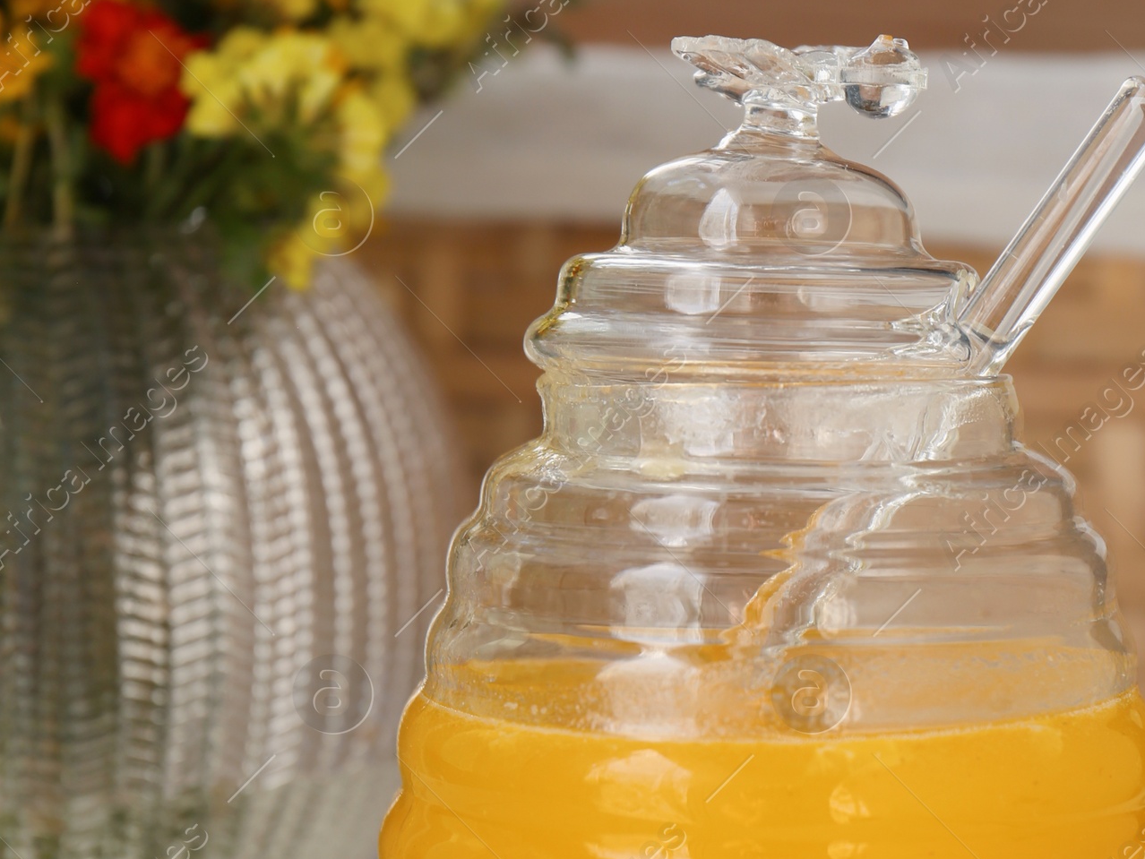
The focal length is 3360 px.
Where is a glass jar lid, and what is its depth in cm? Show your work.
Pixel: (770, 238)
Opposite edges: (542, 364), (925, 88)
Span in pixels = √((925 − 542)² + (364 − 88)²) = 472 px
Physical span ≈ 6.1 cm
Distance from the camera = focal length × physical span ÷ span in pixels = 3360 × 6.1 ÷ 472 = 43.4 cm
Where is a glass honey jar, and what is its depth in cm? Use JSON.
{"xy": [783, 735], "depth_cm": 41.0}
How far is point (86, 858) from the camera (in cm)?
53.1
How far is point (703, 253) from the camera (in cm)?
43.2
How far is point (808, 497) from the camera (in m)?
0.42
